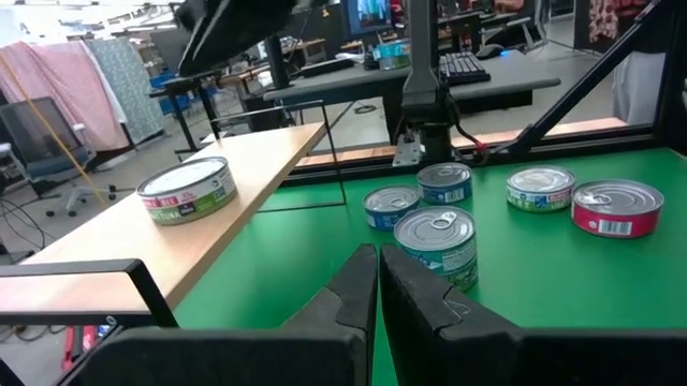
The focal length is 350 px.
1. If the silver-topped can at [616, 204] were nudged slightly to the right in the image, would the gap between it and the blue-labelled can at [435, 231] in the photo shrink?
no
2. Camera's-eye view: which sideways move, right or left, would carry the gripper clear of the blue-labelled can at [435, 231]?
left
